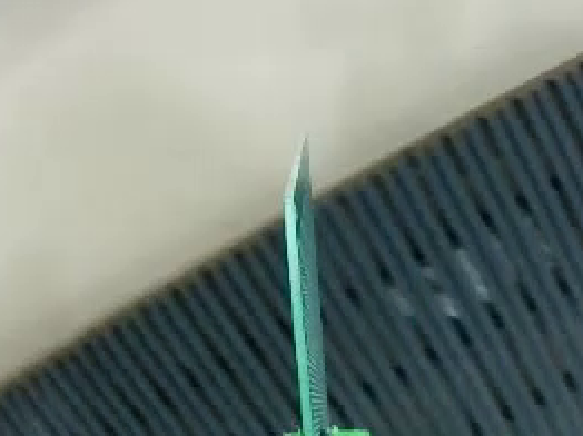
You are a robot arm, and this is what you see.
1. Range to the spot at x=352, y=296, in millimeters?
Close to 328 millimeters.
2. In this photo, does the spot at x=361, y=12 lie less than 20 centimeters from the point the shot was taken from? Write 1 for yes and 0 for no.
0
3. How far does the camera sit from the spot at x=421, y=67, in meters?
It's about 0.323 meters away.
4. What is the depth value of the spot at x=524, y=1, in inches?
It's roughly 12.4 inches from the lens.
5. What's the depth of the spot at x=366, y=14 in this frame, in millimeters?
319 millimeters or so.
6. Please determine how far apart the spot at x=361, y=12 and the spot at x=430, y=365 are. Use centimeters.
approx 15.0 centimeters
